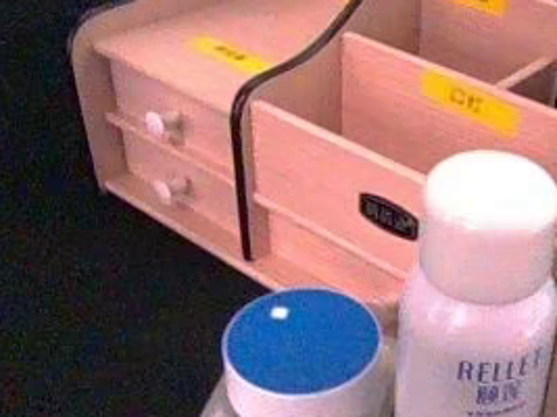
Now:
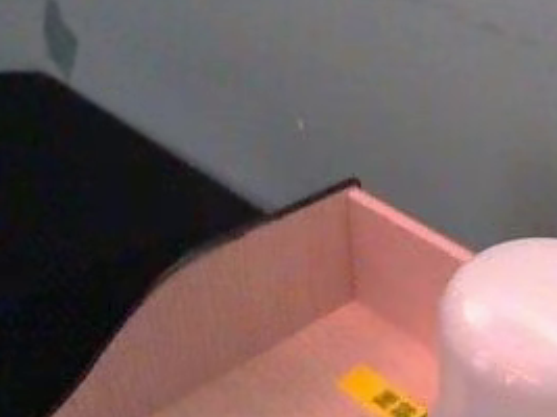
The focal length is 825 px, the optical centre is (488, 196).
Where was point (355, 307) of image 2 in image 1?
out of view
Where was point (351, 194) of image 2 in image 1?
out of view
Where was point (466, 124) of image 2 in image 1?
out of view
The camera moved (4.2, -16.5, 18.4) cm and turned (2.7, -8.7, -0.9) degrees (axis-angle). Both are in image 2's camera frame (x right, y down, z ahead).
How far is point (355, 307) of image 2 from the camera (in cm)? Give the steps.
In image 1: out of view, so can't triangulate
Depth ≈ 34.4 cm
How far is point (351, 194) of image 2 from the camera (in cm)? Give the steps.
In image 1: out of view, so can't triangulate
Depth ≈ 32.1 cm
